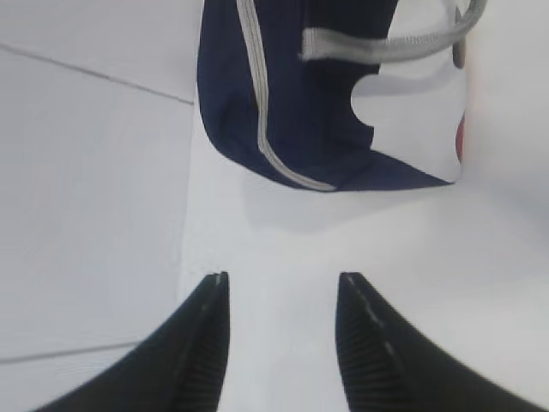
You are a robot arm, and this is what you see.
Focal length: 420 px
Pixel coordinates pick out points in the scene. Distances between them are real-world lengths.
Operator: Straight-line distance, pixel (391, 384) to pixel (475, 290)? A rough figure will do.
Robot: Approx. 25 cm
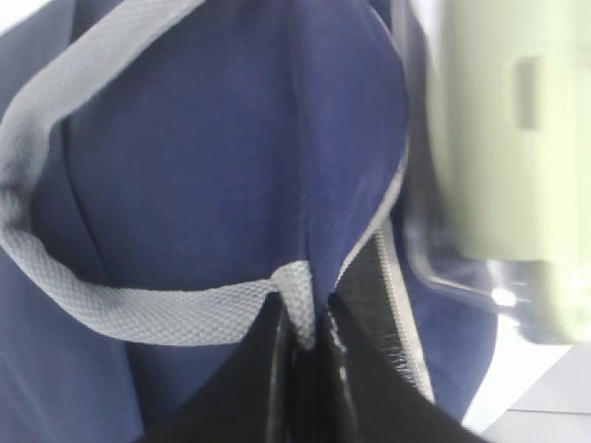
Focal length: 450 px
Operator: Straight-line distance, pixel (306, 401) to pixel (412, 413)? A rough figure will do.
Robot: Approx. 4 cm
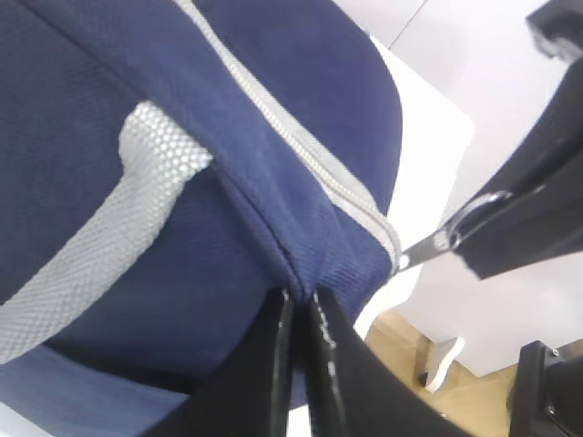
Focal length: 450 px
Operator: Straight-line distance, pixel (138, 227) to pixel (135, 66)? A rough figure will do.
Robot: Approx. 4 cm
